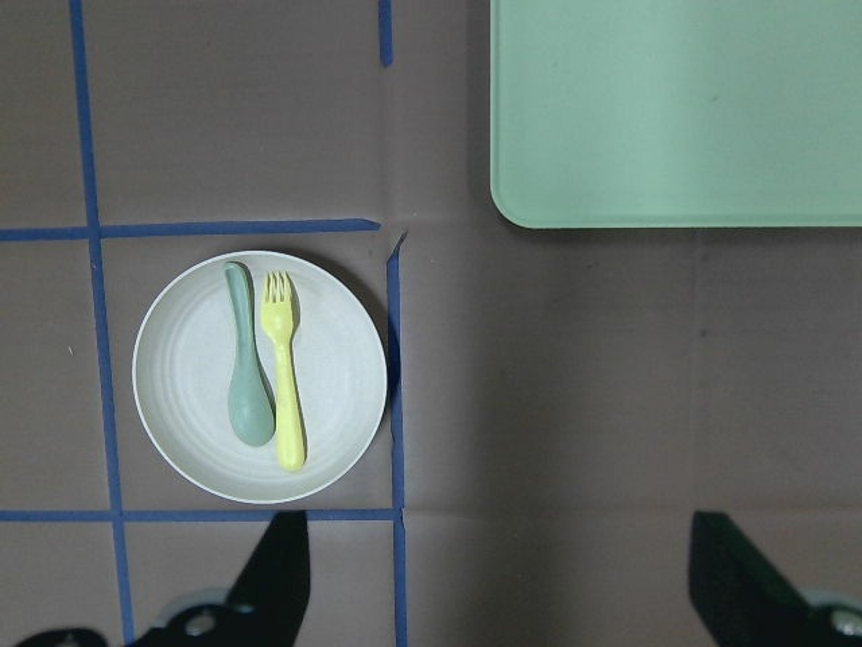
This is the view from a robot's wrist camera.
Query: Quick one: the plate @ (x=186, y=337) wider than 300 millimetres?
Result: No.
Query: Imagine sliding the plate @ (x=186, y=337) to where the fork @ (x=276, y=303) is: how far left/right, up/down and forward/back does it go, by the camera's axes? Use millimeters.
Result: 78 millimetres right, 27 millimetres up and 18 millimetres back.
